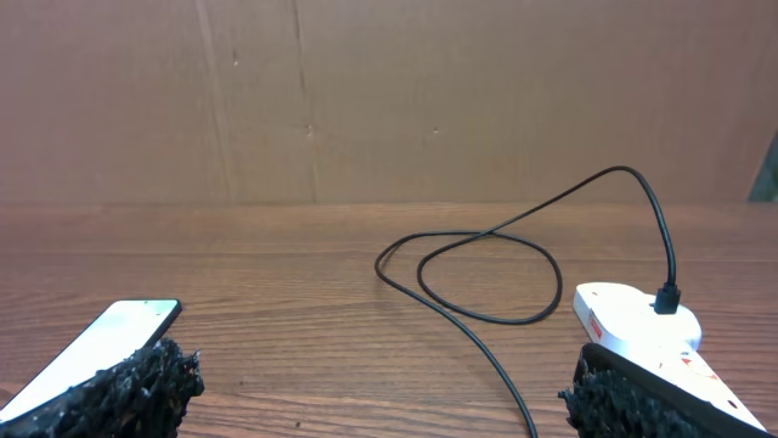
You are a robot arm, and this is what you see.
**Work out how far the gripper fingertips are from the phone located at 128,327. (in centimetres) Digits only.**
38.1

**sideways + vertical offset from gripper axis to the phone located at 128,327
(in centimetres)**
left 24.9, down 18.1

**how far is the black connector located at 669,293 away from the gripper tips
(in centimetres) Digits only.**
29.3

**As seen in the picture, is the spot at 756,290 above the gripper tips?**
yes

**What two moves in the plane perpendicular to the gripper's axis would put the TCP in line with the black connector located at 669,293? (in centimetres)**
right 21.3, down 10.3

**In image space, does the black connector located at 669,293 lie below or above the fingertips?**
above

